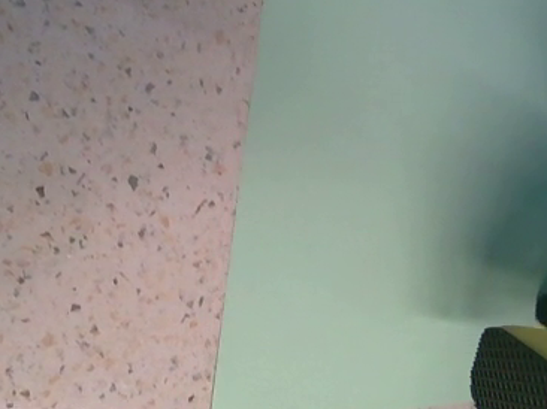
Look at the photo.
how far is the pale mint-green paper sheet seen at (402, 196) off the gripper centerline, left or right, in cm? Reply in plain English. Around 8.1 cm to the right.
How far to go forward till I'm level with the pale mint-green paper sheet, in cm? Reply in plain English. Roughly 12.8 cm ahead of the tips.
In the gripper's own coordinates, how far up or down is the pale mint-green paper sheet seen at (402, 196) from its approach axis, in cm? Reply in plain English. Shift 5.3 cm down.
